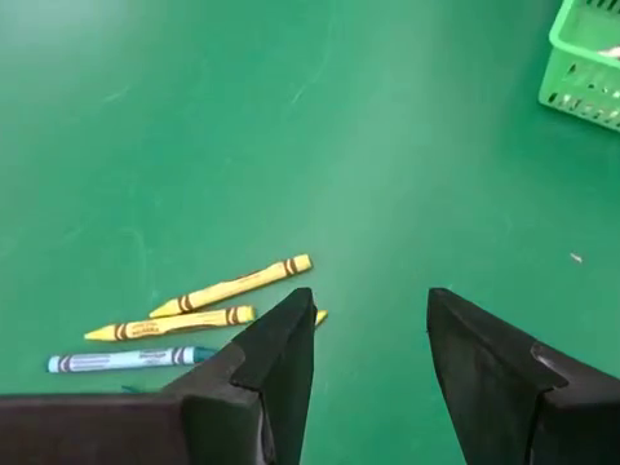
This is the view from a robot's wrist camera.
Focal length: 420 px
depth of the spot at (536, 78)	29.2 centimeters
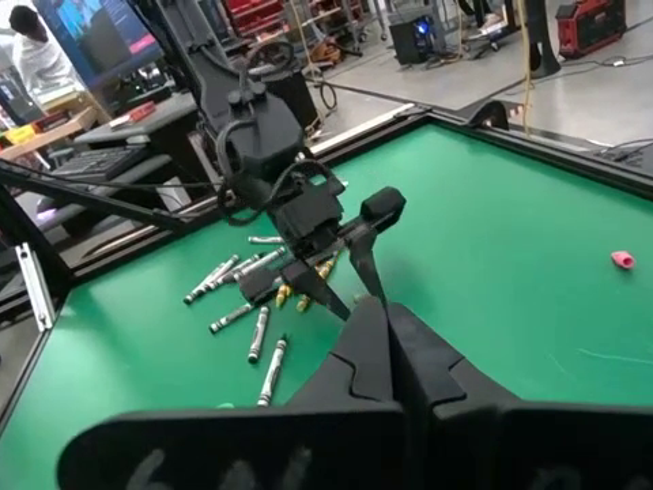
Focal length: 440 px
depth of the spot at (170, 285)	66.3 centimeters
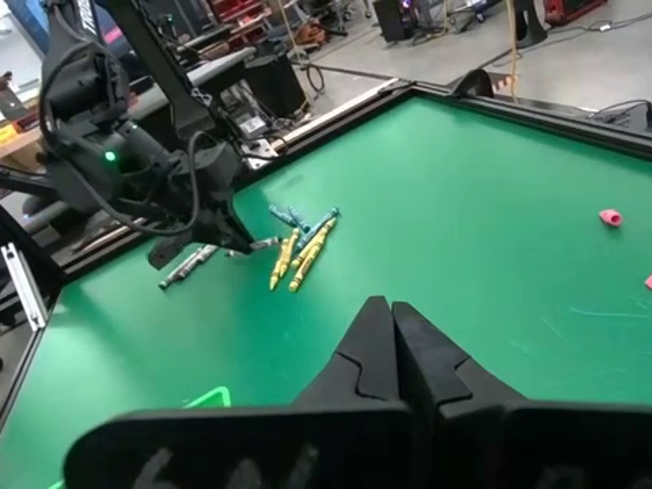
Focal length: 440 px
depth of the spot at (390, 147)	69.1 centimeters
